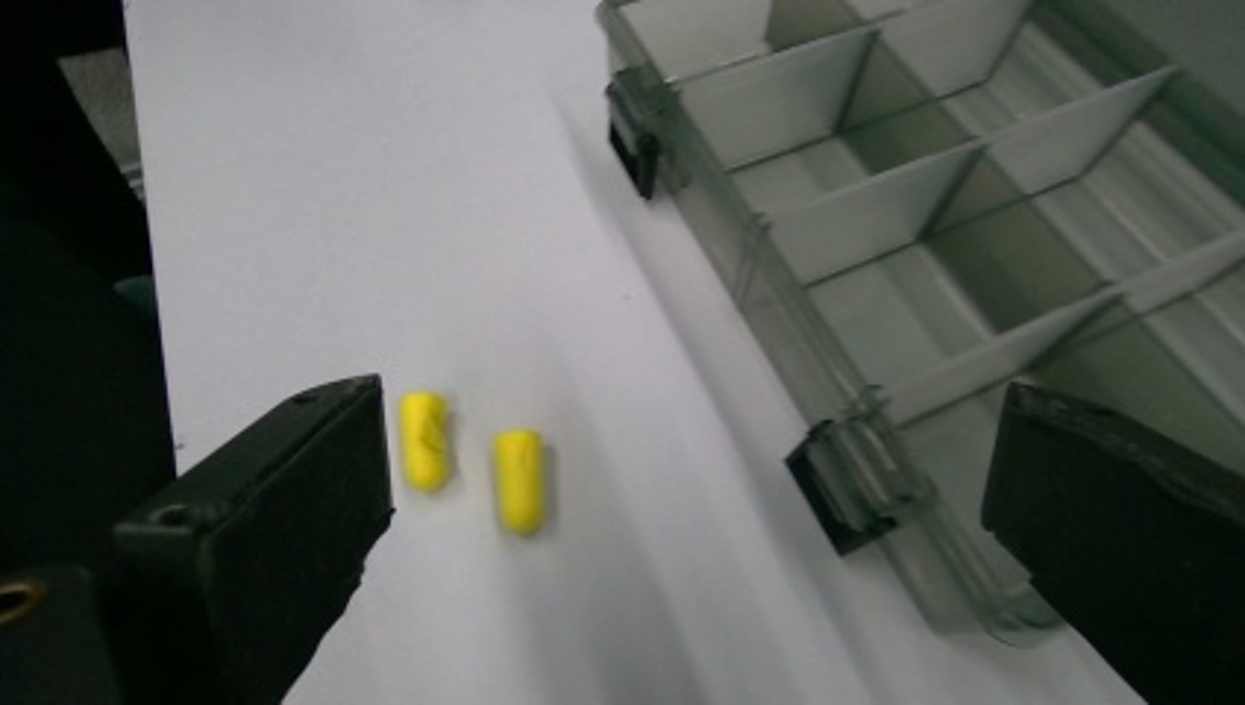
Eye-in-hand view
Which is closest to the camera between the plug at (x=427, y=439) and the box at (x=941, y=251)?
The plug, by the look of it.
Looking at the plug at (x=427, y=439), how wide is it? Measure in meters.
Something like 0.011 m.
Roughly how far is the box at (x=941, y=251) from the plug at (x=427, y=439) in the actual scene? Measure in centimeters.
About 15.4 cm.
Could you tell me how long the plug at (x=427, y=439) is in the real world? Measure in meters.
Somewhere around 0.025 m.
